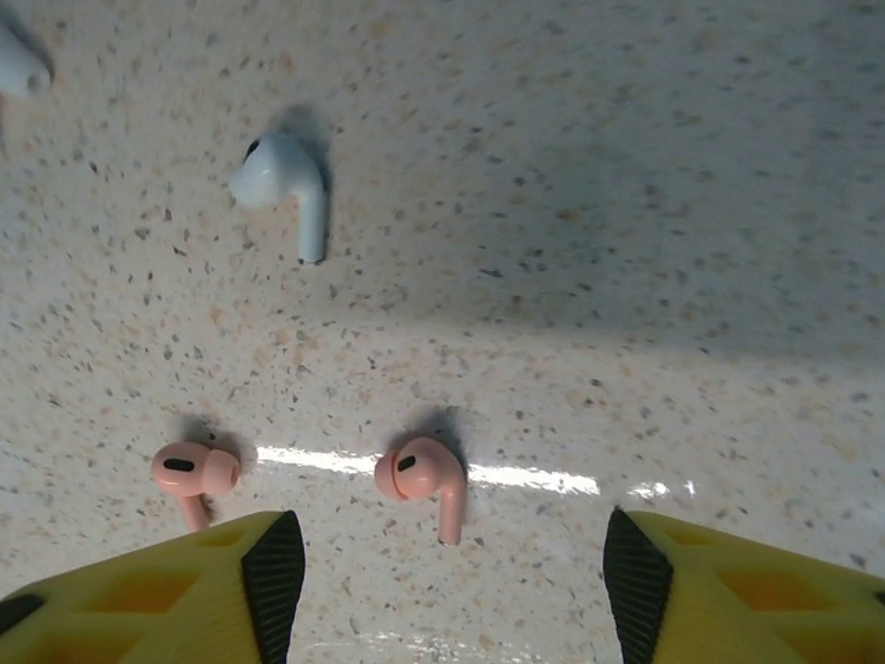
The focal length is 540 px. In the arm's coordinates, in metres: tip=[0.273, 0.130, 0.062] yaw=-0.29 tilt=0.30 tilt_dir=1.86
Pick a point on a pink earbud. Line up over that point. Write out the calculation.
Pink earbud: at (419, 469)
Where the gripper would land: (484, 426)
Error right in the image ≈ -0.015 m
Error up in the image ≈ -0.006 m
Image right, in the arm's axes = (cos(yaw), sin(yaw)) = (cos(-0.29), sin(-0.29)) = (0.958, -0.286)
Image up, in the arm's axes = (-sin(yaw), cos(yaw)) = (0.286, 0.958)
Move = error right × image right + error up × image up = -0.015 × (0.958, -0.286) + (-0.006) × (0.286, 0.958) = (-0.016, -0.001) m
Target = tip + move = (0.273, 0.130) + (-0.016, -0.001) = (0.257, 0.129) m
Length of the move = √((-0.016)² + (-0.001)²) = 0.016 m
Lined up before the move (within 0.02 m)? 0.016 < 0.02, so yes
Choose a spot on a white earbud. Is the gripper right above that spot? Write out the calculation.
White earbud: at (278, 169)
Where the gripper would land: (484, 426)
Error right in the image ≈ -0.046 m
Error up in the image ≈ 0.066 m
Image right, in the arm's axes = (cos(yaw), sin(yaw)) = (cos(-0.29), sin(-0.29)) = (0.958, -0.286)
Image up, in the arm's axes = (-sin(yaw), cos(yaw)) = (0.286, 0.958)
Move = error right × image right + error up × image up = -0.046 × (0.958, -0.286) + 0.066 × (0.286, 0.958) = (-0.025, 0.076) m
Target = tip + move = (0.273, 0.130) + (-0.025, 0.076) = (0.248, 0.206) m
Length of the move = √((-0.025)² + 0.076²) = 0.080 m
Lined up (within 0.02 m)? 0.080 ≥ 0.02, so no
